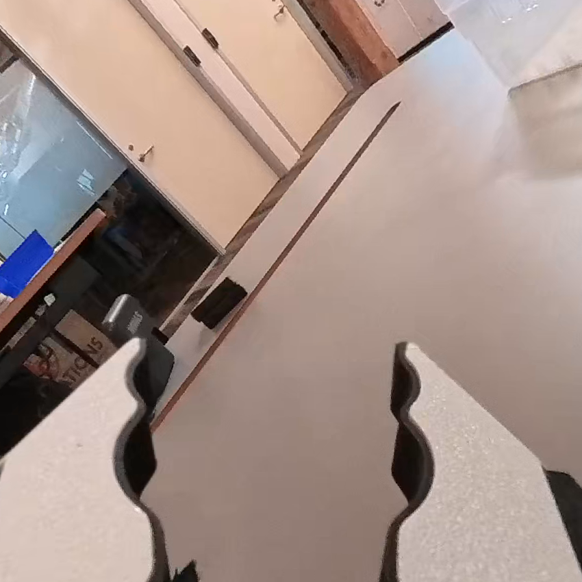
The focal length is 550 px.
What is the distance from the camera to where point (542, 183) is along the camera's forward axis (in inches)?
13.28

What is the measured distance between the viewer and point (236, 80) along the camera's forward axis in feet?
15.867

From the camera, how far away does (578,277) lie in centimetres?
25.2

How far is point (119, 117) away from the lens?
14.024ft

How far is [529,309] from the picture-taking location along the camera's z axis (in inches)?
10.13

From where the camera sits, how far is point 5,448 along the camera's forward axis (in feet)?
5.273

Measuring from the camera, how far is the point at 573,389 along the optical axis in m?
0.204

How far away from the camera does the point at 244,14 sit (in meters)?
5.028

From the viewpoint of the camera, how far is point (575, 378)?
207 millimetres
